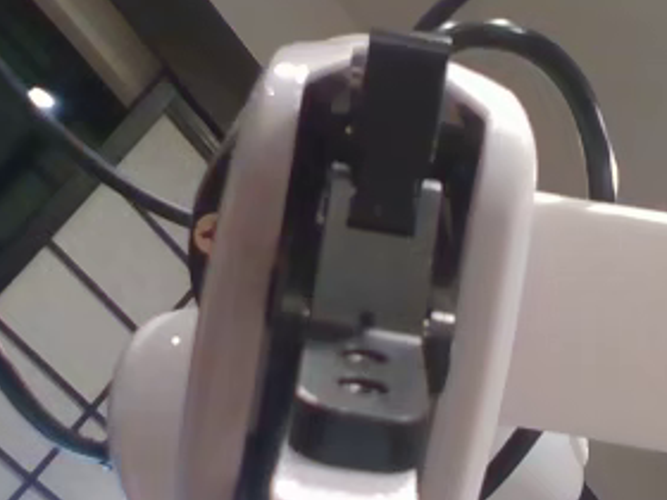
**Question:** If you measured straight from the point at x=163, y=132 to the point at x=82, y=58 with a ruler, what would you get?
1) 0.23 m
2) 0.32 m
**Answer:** 1

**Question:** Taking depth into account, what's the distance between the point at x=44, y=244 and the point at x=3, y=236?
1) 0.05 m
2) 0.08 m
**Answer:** 2

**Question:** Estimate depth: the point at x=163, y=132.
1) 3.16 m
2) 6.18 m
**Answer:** 1

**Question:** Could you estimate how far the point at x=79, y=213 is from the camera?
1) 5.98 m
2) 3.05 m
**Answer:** 2

